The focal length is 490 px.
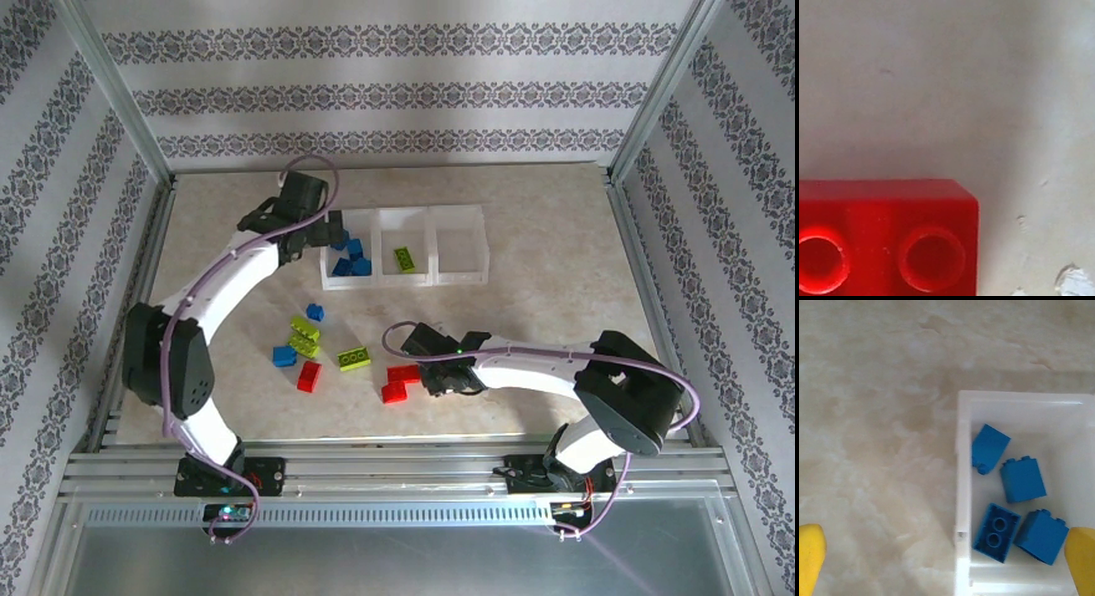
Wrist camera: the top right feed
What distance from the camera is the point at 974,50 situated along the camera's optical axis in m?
0.09

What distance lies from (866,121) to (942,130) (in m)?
0.01

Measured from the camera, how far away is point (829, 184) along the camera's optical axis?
0.08m

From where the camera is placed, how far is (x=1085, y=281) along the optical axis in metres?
0.10

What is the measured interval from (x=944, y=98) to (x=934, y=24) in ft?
0.04

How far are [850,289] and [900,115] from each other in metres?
0.03

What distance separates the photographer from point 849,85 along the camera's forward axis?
0.289 ft

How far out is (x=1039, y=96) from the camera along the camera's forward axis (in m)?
0.10

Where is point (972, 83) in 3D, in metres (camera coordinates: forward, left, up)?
(0.093, -0.004, 0.012)

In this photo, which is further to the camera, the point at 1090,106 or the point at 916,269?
the point at 1090,106

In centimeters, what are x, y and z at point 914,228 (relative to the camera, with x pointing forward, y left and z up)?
(7.1, 0.5, -1.2)

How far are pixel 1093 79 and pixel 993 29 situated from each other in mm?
21

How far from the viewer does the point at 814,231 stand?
0.07 metres

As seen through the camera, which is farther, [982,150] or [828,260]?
[982,150]

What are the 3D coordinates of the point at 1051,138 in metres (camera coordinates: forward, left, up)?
(0.097, -0.019, 0.002)

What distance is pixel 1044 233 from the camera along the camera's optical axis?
99mm

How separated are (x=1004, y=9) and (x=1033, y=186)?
33 mm

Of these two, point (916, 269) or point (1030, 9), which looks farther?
point (1030, 9)

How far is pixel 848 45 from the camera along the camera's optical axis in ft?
0.29

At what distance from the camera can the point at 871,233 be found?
7.0 cm
